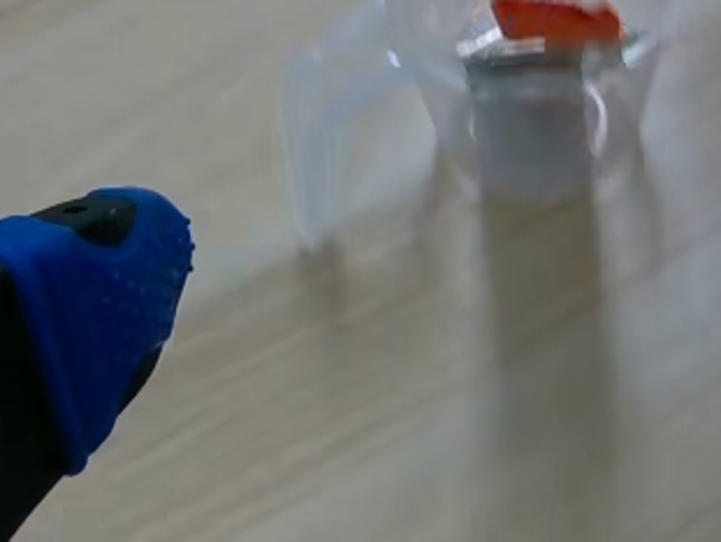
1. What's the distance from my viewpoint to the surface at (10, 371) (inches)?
3.6 in
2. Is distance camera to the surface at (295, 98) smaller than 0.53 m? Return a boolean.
true
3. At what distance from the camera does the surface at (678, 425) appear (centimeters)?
28.2 cm
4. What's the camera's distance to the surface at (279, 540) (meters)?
0.293 m
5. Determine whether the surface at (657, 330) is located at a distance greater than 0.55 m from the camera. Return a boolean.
false
